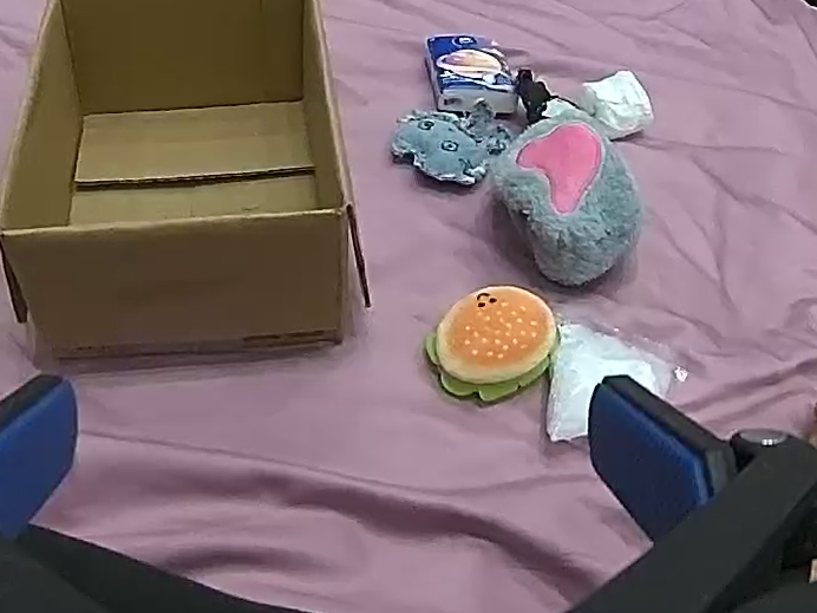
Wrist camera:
Operator: Cropping away the lower part of the picture bit by bit, which of the burger plush seen at (494, 341) or the small blue-grey plush seen at (446, 145) is the last to remain?
Robot: the small blue-grey plush
Operator: After mirroring the image top-to-bottom, which would appear higher, the burger plush seen at (494, 341) or the small blue-grey plush seen at (446, 145)?
Robot: the burger plush
